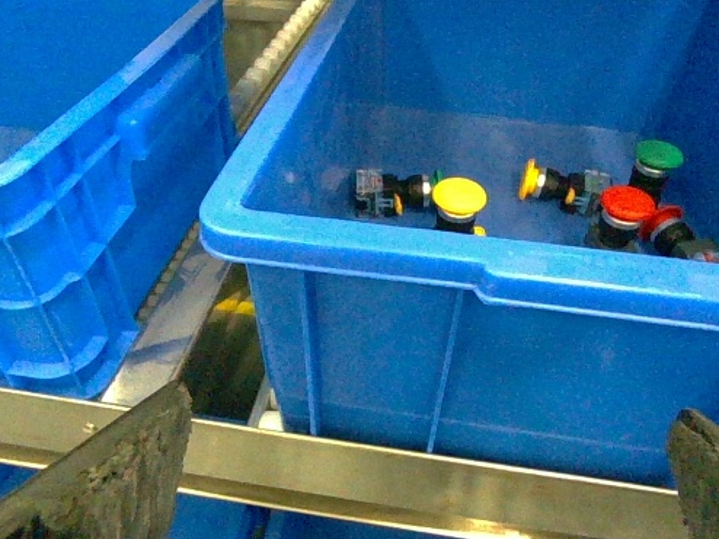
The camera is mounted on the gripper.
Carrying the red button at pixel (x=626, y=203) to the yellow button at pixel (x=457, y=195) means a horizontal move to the left in the frame.
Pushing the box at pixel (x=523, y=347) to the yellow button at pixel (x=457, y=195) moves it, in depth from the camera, farther
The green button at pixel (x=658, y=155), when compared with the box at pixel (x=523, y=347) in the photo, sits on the right.
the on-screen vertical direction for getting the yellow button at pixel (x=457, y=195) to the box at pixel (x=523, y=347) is down
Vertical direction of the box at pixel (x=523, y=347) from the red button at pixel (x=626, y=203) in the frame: down
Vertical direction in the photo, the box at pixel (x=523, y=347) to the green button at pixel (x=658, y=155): up.
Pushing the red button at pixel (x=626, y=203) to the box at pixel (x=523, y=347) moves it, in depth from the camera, closer
